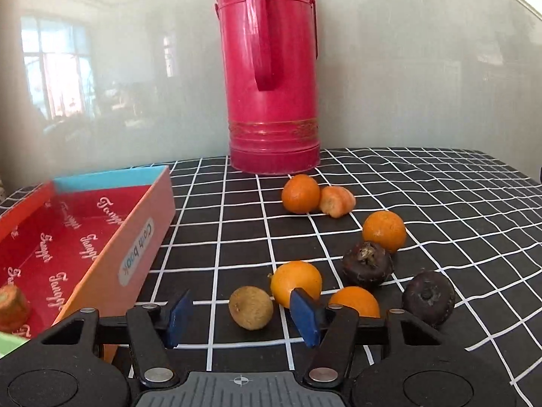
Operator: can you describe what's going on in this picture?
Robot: a dark two-fingered gripper is facing a group of small round fruits, some orange, one tan and a couple very dark. a tall pinkish-red container stands behind them against a shiny pale wall, and an open box with a red inside is on the left.
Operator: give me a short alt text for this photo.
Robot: a robot gripper in front of scattered orange and dark fruits, with an open box and a tall red container nearby.
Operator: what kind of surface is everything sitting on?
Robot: it's all on a black surface with a white grid pattern.
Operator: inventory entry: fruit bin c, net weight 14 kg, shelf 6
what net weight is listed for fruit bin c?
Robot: the net weight listed is 14 kg.
Operator: Measure the tall red thermos @ column 271, row 71 to the brownish round fruit @ column 250, row 307, straight line.
Robot: 28.5 centimeters
Operator: In this image, is the brownish round fruit @ column 250, row 307 narrower than 6.4 centimeters? Return a boolean.
Robot: true
